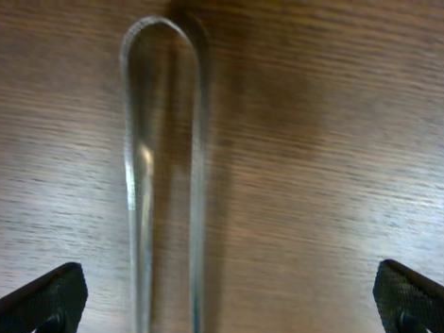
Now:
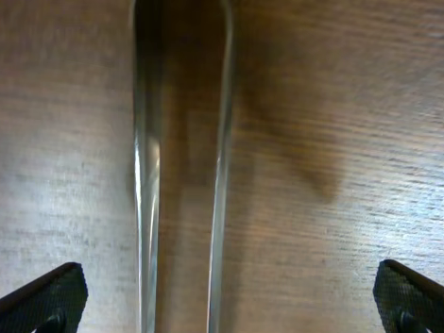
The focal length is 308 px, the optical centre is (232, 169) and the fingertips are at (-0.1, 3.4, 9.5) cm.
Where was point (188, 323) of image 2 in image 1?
[178, 309]
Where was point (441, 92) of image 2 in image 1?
[388, 118]
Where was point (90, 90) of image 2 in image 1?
[94, 111]
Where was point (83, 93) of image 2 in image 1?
[89, 114]
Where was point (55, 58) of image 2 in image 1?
[65, 86]
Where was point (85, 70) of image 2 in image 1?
[90, 96]
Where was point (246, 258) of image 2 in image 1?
[227, 254]
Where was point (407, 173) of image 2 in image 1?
[363, 185]
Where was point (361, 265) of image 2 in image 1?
[329, 264]
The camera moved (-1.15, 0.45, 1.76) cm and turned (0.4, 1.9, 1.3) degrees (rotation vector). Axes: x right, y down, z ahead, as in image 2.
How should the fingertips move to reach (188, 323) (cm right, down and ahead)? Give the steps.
Same point in image 1: (178, 309)
Lens distortion: small
Corrected for the turn = (178, 309) rotated by (-0.4, -1.9, -1.3) degrees = (170, 314)
Disparity in x = 170 − 188 = -18 px
Pixels from centre = 170 − 232 = -62 px
Depth = (focal length × move right − pixels from centre × move ahead) / disparity = (308 × (-1.15) − (-62) × 1.76) / (-18) = (-354.2 − (-109.12)) / (-18) = -245.08 / (-18) = 13.6 cm
Right of the camera = (x − centre x) × depth / focal length = (188 − 232) × 13.6 / 308 = -1.9 cm
Down from the camera = (y − centre y) × depth / focal length = (323 − 169) × 13.6 / 308 = 6.8 cm
Offset = (right, down, depth) − fingertips = (-1.9, 6.8, 13.6) − (-0.1, 3.4, 9.5) = (-1.8, 3.4, 4.1) cm
Between the fingers? no
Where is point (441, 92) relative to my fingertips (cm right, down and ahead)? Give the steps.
Same point in image 1: (388, 118)
Lens distortion: small
Corrected for the turn = (388, 118) rotated by (-0.4, -1.9, -1.3) degrees = (374, 118)
Disparity in x = 374 − 441 = -67 px
Pixels from centre = 374 − 232 = 142 px
Depth = (focal length × move right − pixels from centre × move ahead) / disparity = (308 × (-1.15) − 142 × 1.76) / (-67) = (-354.2 − 249.92) / (-67) = -604.12 / (-67) = 9.0 cm
Right of the camera = (x − centre x) × depth / focal length = (441 − 232) × 9.0 / 308 = 6.1 cm
Down from the camera = (y − centre y) × depth / focal length = (92 − 169) × 9.0 / 308 = -2.2 cm
Offset = (right, down, depth) − fingertips = (6.1, -2.2, 9.0) − (-0.1, 3.4, 9.5) = (6.2, -5.6, -0.5) cm
Between the fingers? no
